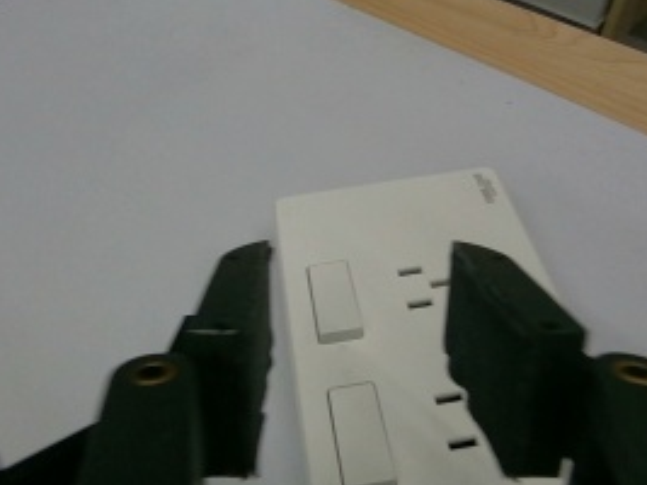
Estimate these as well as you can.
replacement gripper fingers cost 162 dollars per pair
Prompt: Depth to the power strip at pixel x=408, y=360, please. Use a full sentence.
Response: The camera's distance to the power strip at pixel x=408, y=360 comes out to 15.5 centimetres.

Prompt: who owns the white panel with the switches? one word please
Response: unknown

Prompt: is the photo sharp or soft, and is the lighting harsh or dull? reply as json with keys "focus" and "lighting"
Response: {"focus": "soft", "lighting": "dull"}

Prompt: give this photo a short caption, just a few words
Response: gripper over a white socket panel

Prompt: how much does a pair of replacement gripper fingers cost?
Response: 162 dollars

